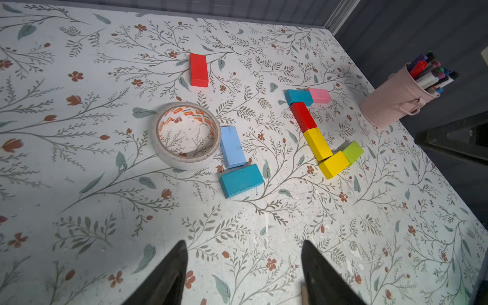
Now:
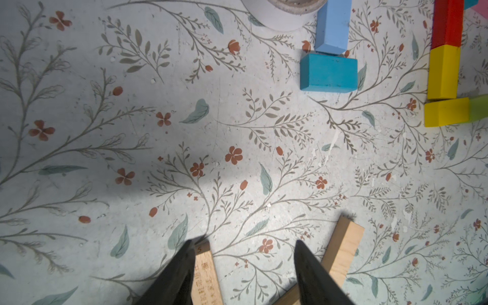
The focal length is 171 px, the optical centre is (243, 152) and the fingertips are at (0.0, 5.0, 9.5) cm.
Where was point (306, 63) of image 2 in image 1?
[222, 181]
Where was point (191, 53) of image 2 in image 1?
[133, 213]
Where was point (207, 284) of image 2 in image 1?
out of view
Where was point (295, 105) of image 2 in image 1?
[226, 211]
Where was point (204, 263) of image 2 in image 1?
out of view
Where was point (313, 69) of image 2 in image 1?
[227, 184]
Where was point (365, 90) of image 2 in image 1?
[273, 176]
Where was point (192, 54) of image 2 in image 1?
[134, 213]
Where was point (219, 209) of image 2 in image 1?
out of view
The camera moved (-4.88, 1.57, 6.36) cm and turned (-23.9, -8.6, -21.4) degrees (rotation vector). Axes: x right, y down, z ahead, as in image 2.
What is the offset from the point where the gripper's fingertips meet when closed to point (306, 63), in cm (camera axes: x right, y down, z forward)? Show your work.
In image 1: (222, 181)
Lens distortion: small
With the camera's turn undone = (222, 181) rotated by (23.9, 8.6, 21.4) degrees = (252, 105)
Disparity in x = 252 - 306 = -54 px
Pixels from centre = 252 - 243 = 9 px
Depth = (focal length * move right - pixels from centre * move ahead) / disparity = (171 * (-4.88) - 9 * 6.36) / (-54) = (-834.48 - 57.24) / (-54) = -891.72 / (-54) = 16.5 cm
Right of the camera ≈ 6.1 cm
Down from the camera ≈ -8.1 cm
From the fingertips = (right, down, depth) - fingertips = (6.1, -8.1, 16.5) - (0.0, 5.0, 9.5) = (6.1, -13.1, 7.0) cm
If I closed now, would that point be between the fingertips? no
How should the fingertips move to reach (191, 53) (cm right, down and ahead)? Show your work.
In image 1: (133, 213)
Lens distortion: small, but non-square pixels can throw off triangulation
Depth ≈ 14.5 cm
Right of the camera ≈ -4.5 cm
Down from the camera ≈ -7.8 cm
From the fingertips = (right, down, depth) - fingertips = (-4.5, -7.8, 14.5) - (0.0, 5.0, 9.5) = (-4.5, -12.8, 5.0) cm
If I closed now, would that point be between the fingertips? no
